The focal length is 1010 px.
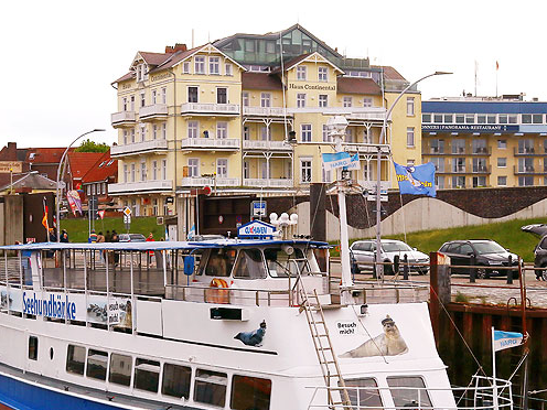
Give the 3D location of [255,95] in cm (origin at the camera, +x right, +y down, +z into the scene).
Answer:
(-141, -851, 7916)

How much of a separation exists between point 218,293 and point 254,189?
5749cm

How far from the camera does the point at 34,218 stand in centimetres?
6172

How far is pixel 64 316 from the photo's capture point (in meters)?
25.0

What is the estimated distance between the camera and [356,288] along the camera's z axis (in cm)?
2006

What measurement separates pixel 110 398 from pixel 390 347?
6.84 metres

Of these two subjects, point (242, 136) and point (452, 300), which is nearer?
point (452, 300)

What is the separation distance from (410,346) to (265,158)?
59.6 m

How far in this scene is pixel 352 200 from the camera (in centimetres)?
5593

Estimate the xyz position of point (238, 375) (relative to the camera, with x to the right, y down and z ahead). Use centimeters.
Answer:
(-66, 323, 1913)

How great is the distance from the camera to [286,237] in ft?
70.3

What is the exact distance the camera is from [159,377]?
2110 cm

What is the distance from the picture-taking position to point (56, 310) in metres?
25.4

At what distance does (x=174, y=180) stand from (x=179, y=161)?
1.48m

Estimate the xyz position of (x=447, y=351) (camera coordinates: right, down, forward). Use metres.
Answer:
(4.39, 3.70, 25.50)

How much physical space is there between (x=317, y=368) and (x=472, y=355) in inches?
223

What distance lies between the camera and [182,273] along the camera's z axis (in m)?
22.7

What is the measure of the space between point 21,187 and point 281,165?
22.1m

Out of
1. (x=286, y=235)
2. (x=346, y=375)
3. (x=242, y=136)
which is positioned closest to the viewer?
(x=346, y=375)

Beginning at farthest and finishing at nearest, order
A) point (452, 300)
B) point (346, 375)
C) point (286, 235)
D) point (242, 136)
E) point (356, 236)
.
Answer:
1. point (242, 136)
2. point (356, 236)
3. point (452, 300)
4. point (286, 235)
5. point (346, 375)

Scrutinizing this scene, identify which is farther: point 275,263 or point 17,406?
point 17,406

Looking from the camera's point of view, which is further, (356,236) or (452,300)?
(356,236)

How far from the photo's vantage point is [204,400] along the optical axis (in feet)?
65.0
